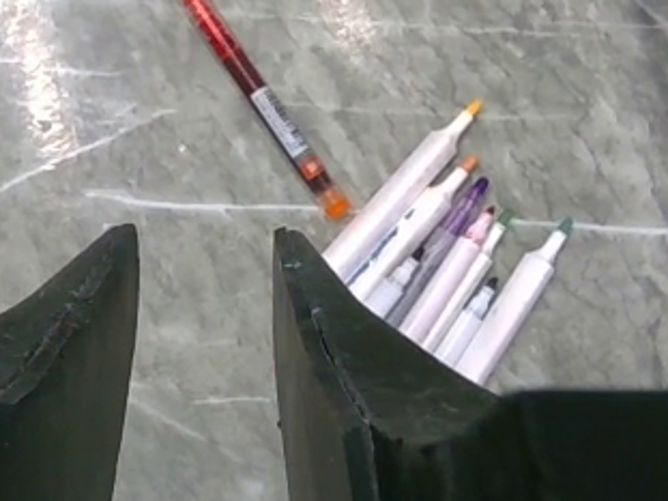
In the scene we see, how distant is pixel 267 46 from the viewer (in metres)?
0.33

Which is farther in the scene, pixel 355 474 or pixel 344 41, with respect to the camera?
pixel 344 41

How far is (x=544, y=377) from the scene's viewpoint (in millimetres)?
346

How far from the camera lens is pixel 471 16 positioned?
1.101ft

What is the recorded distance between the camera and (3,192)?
0.33 m

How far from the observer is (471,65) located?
1.105 feet

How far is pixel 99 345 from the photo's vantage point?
11.3 centimetres

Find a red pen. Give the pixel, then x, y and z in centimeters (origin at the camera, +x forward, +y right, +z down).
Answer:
[256, 89], at (32.7, -3.0, -6.3)

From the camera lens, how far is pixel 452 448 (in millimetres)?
44

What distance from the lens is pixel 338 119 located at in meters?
0.34

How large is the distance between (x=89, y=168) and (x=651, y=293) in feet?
0.74

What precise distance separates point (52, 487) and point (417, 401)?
3.9cm

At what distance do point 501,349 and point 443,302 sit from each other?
0.095ft

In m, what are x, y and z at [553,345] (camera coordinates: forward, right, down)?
(0.345, 0.083, 0.035)

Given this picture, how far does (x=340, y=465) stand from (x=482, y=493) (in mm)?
24

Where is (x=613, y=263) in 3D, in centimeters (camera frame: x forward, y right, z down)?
(34.4, 10.7, 0.4)

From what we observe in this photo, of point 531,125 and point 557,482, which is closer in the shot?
point 557,482

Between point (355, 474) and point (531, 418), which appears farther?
point (355, 474)
